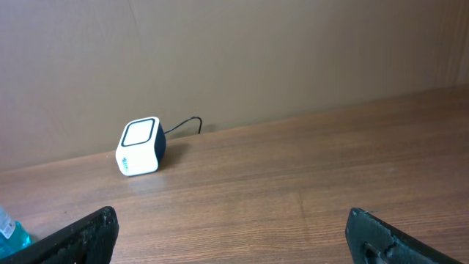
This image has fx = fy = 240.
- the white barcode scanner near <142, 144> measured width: 4.2 inches.
